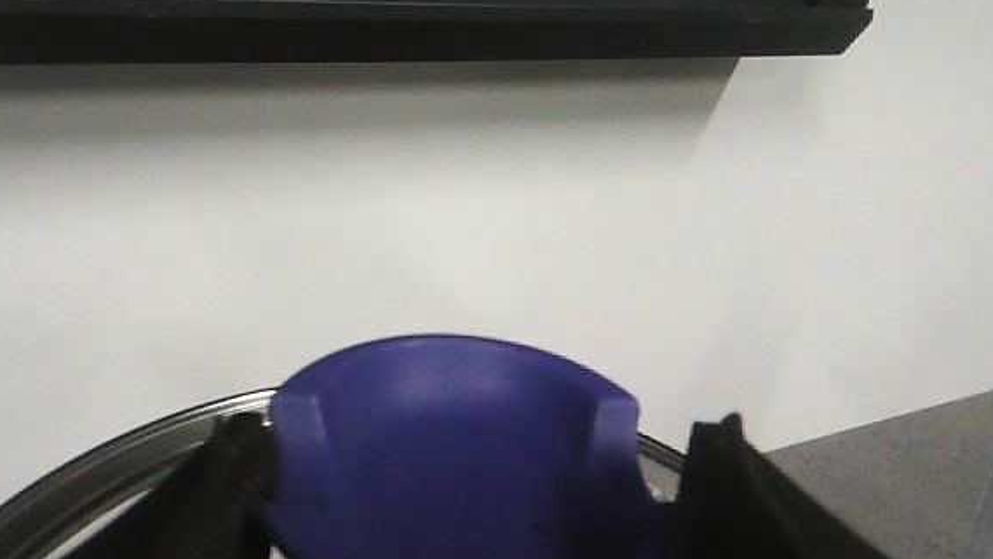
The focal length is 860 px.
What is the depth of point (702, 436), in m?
0.108
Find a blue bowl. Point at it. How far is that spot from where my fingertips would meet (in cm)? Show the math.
Where the fingertips would meet: at (480, 477), depth ≈ 11.6 cm
Blue bowl: at (466, 502), depth ≈ 12.6 cm
Ahead = object depth - fingertip depth = 12.6 - 11.6 = 1.0 cm
Right of the fingertips ≈ -0.2 cm
Down from the fingertips ≈ 0.6 cm
Total distance = √(ahead² + right² + down²) = √(1.0² + (-0.2)² + 0.6²) = 1.2 cm
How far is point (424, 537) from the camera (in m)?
0.119
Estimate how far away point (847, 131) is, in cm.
53.1
